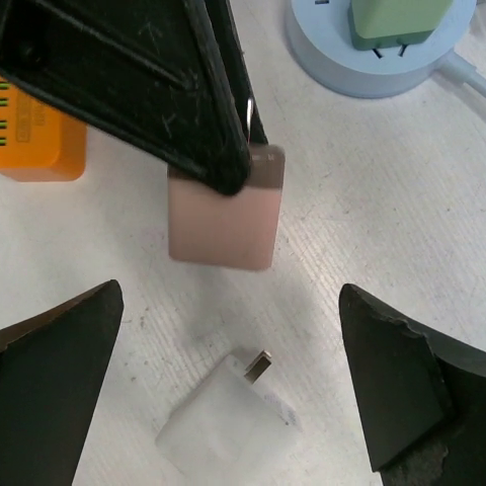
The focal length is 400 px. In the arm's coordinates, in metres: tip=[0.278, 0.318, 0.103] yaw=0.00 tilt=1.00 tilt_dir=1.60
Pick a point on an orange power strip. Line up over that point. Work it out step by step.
Orange power strip: pixel (26, 141)
Where the gripper would land: (241, 294)
Gap right in the image ≈ -0.114 m
Gap up in the image ≈ 0.081 m
Image right, in the arm's axes = (cos(yaw), sin(yaw)) = (cos(0.00), sin(0.00)) = (1.000, 0.000)
Image up, in the arm's axes = (-sin(yaw), cos(yaw)) = (0.000, 1.000)
Move = gap right × image right + gap up × image up = -0.114 × (1.000, 0.000) + 0.081 × (0.000, 1.000) = (-0.114, 0.081) m
Goal = tip + move = (0.278, 0.318) + (-0.114, 0.081) = (0.164, 0.399) m
Length of the move = √((-0.114)² + 0.081²) = 0.140 m
Lined up before moving (within 0.02 m)? 0.140 ≥ 0.02, so no
